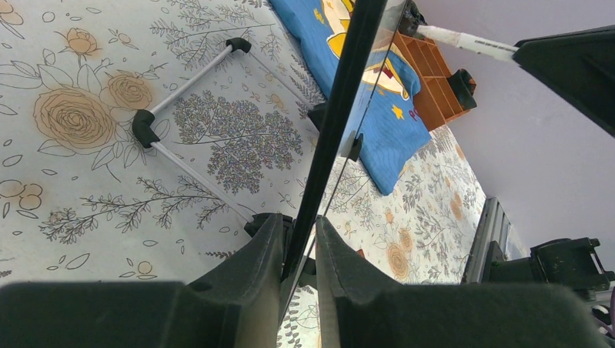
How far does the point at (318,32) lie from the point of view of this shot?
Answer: That's 0.434 metres.
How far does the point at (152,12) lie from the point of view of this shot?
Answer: That's 0.257 metres.
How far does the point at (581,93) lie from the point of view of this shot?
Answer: That's 0.214 metres.
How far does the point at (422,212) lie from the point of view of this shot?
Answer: That's 0.470 metres.
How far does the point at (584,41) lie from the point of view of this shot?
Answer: That's 0.204 metres.
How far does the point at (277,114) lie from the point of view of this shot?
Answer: That's 0.320 metres.
